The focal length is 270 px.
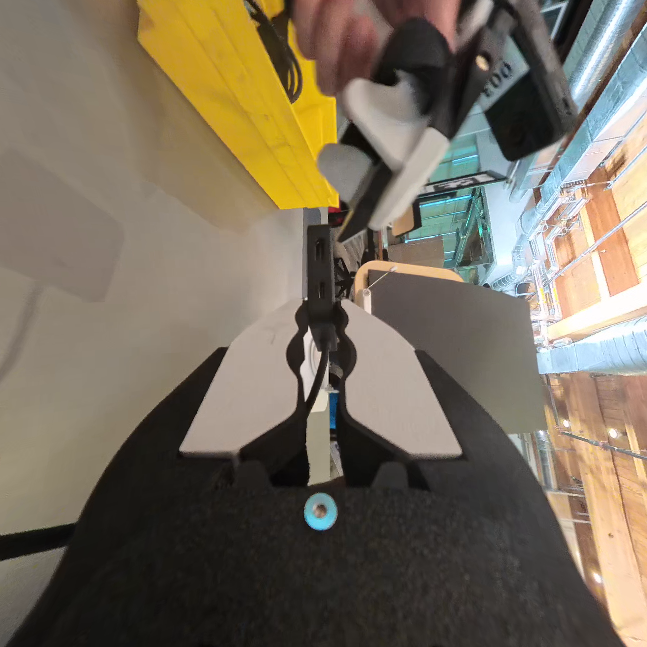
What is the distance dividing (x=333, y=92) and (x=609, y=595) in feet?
20.650

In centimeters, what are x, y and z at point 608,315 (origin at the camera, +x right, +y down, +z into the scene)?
(307.4, -8.6, 293.2)

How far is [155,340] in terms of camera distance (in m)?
0.226

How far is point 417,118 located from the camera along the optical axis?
0.483 ft

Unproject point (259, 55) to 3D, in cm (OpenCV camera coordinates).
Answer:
(-5.4, -22.7, 23.0)

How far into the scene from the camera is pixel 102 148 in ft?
0.648

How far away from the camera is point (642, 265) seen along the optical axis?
3.145 metres

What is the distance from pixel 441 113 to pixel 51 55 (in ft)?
0.795

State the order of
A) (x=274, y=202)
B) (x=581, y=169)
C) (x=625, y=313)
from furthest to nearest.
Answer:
(x=581, y=169), (x=625, y=313), (x=274, y=202)

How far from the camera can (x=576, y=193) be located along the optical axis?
367.6 centimetres

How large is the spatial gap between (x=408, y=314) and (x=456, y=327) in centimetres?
10.9

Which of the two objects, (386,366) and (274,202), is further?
(274,202)

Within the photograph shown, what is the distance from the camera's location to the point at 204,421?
0.069m

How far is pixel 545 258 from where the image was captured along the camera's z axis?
14.983 ft

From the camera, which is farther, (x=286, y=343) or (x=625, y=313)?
(x=625, y=313)

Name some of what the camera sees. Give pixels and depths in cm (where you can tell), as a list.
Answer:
- switch (319, 266): 13.8 cm
- black cable (316, 381)
- yellow bin (238, 115): 29.2 cm

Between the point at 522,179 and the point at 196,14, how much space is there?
581.0 cm

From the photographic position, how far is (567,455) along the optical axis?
14.883 feet
